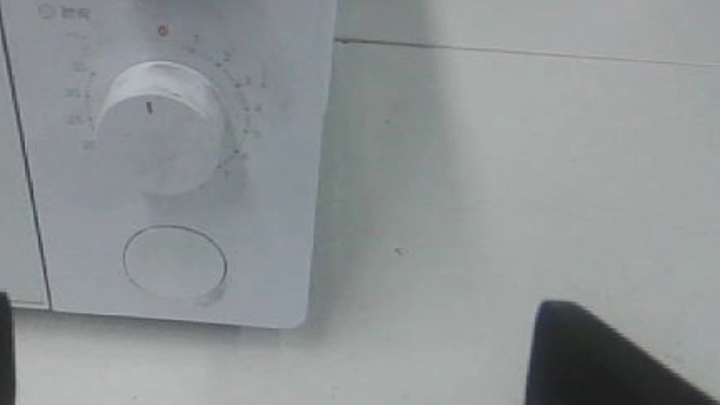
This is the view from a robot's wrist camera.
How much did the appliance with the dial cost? The photo can't tell me what it cost.
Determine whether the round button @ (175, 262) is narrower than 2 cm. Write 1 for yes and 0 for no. 0
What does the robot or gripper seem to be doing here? It may be about to operate an appliance's controls, though the photo doesn't make the task certain.
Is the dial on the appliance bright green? No, it's white.
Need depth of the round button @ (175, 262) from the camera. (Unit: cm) 28.3 cm
